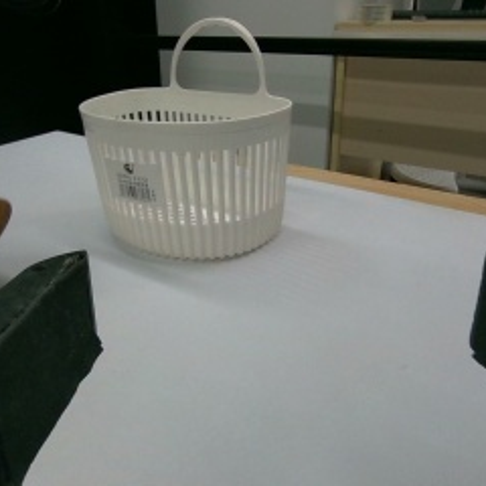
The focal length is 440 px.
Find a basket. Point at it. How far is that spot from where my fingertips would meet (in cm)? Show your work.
Where the fingertips would meet: pixel (278, 276), depth ≈ 11.2 cm
Basket: pixel (187, 183), depth ≈ 28.6 cm
Forward = object depth - fingertip depth = 28.6 - 11.2 = 17.4 cm
Right of the fingertips ≈ -4.5 cm
Down from the fingertips ≈ -4.8 cm
Total distance = sqrt(forward^2 + right^2 + down^2) = sqrt(17.4^2 + (-4.5)^2 + (-4.8)^2) = 18.6 cm
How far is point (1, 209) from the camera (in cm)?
26.3
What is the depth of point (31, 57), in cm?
143.1
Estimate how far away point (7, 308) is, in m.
0.07
